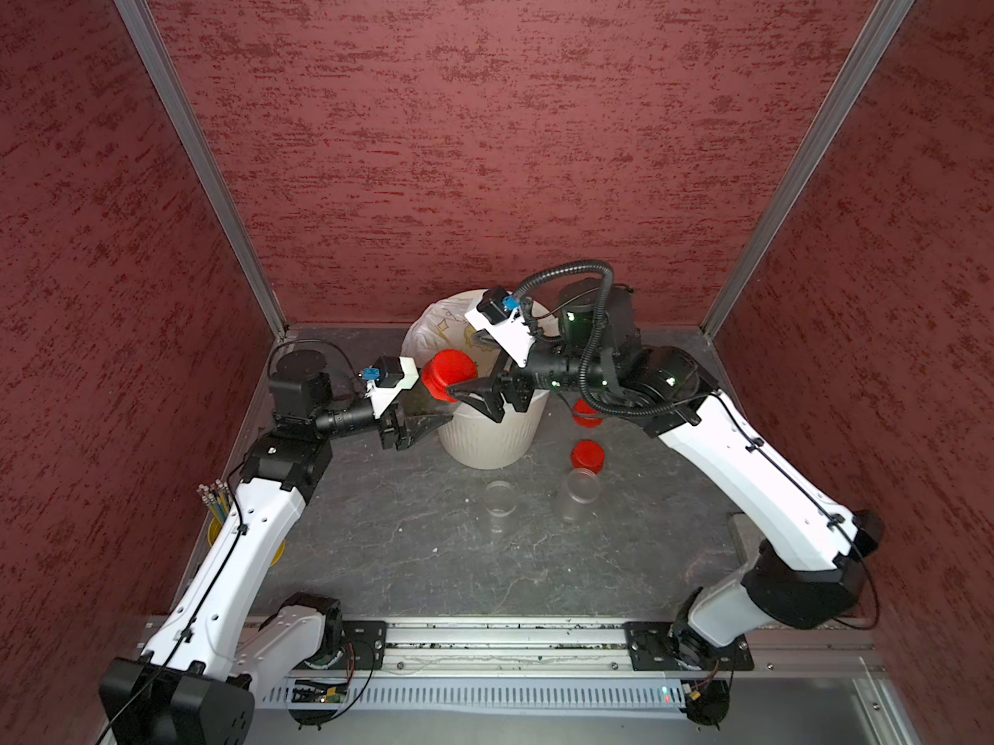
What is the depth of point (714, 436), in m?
0.42
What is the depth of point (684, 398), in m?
0.43
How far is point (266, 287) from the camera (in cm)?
114.8
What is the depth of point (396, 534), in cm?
87.6
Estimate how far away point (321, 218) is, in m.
1.01
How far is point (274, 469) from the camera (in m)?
0.51
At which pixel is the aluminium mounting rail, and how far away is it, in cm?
(417, 646), 76.7 cm
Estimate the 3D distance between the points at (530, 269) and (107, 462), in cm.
90.4
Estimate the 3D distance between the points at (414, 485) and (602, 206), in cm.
72.8
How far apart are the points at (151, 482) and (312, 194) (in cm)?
64.0
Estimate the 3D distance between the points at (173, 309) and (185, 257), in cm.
11.1
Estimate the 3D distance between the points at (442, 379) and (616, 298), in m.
0.24
